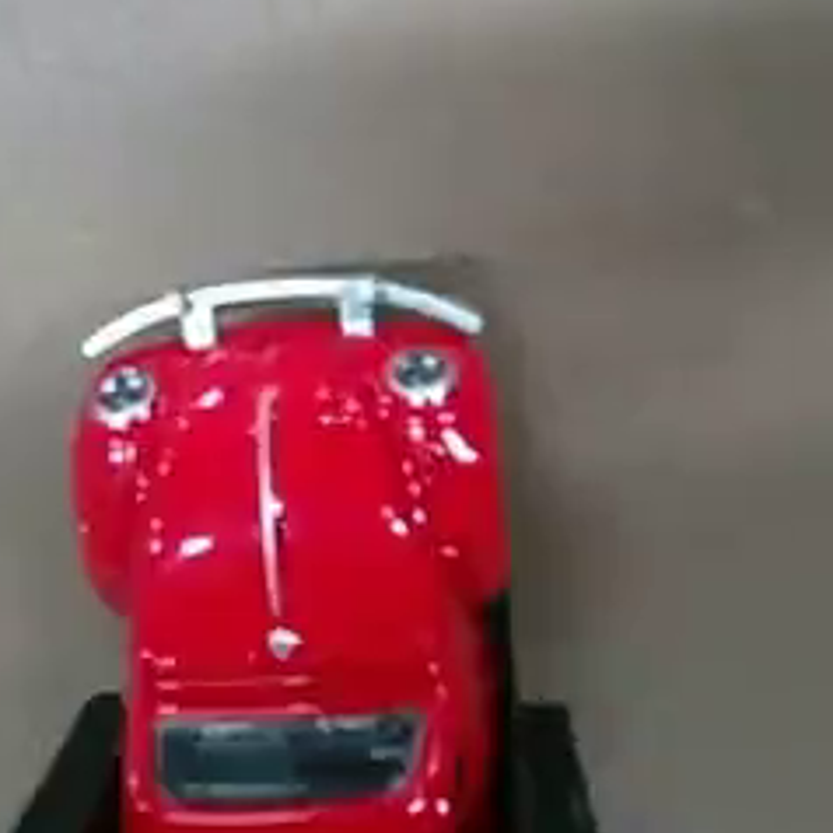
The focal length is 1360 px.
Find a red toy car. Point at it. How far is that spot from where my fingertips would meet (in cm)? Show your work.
Where the fingertips would meet: at (333, 768), depth ≈ 15.6 cm
Red toy car: at (285, 456), depth ≈ 13.4 cm
Forward = object depth - fingertip depth = 13.4 - 15.6 = -2.2 cm
Right of the fingertips ≈ -0.4 cm
Down from the fingertips ≈ -3.8 cm
Total distance = sqrt(forward^2 + right^2 + down^2) = sqrt((-2.2)^2 + (-0.4)^2 + (-3.8)^2) = 4.4 cm
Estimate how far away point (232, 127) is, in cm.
15.2
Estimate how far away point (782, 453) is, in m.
0.155
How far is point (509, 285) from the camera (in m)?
0.153
